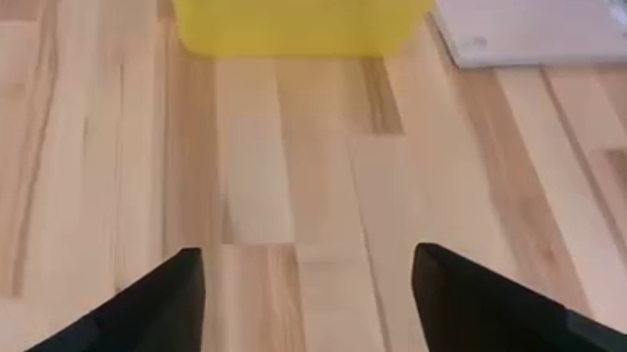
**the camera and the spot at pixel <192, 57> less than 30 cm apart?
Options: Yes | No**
No

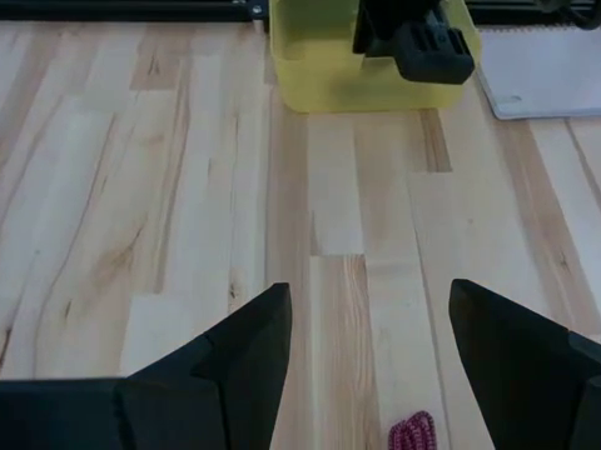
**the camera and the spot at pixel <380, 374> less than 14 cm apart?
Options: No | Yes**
No

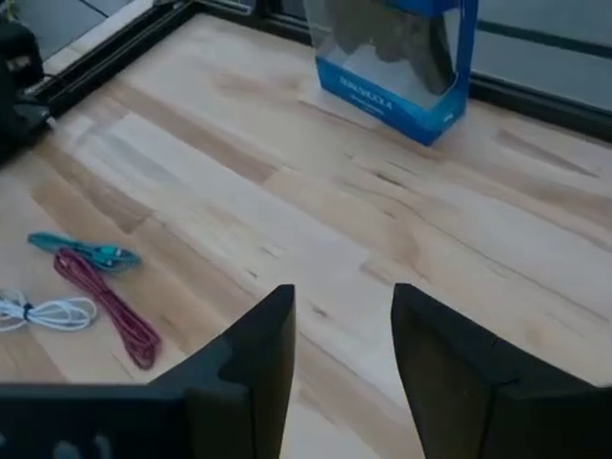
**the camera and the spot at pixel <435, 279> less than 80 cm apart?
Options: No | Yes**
Yes

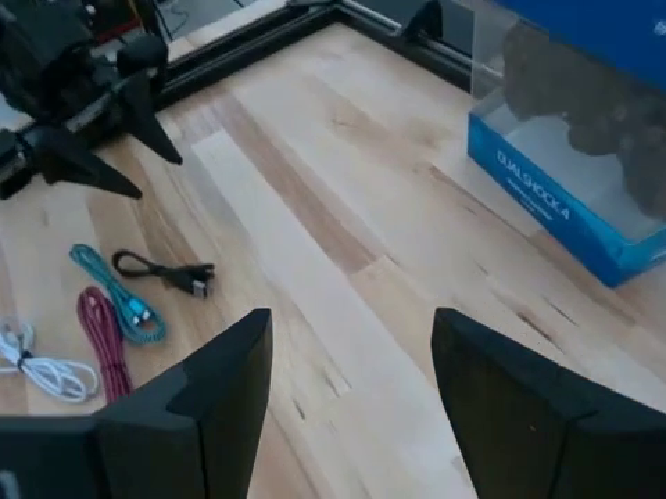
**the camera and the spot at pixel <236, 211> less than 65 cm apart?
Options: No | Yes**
Yes

